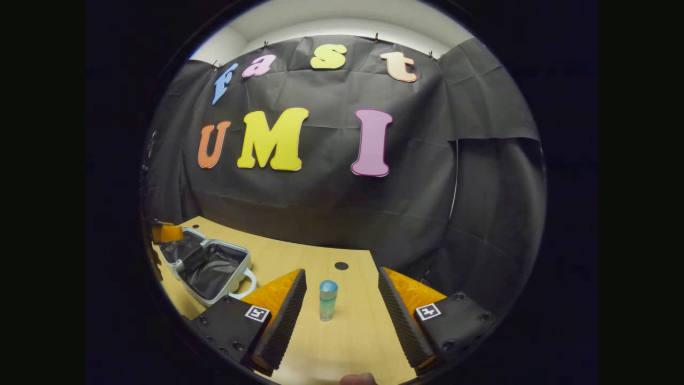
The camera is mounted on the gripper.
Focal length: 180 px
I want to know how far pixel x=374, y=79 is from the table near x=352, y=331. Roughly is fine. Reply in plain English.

Pixel x=374, y=79 and the table near x=352, y=331 are 1.08m apart.

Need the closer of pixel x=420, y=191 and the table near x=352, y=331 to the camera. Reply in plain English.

Of pixel x=420, y=191 and the table near x=352, y=331, the camera is closer to the table near x=352, y=331.

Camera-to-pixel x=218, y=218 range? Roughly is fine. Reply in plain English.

Along the camera's viewing axis, pixel x=218, y=218 is 0.84m out.

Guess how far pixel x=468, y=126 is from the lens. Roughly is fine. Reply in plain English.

Pixel x=468, y=126 is at a depth of 0.61m.

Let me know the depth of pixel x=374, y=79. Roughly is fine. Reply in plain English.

Pixel x=374, y=79 is at a depth of 0.60m.

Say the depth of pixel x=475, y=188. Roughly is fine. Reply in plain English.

In camera coordinates, pixel x=475, y=188 has a depth of 0.65m.

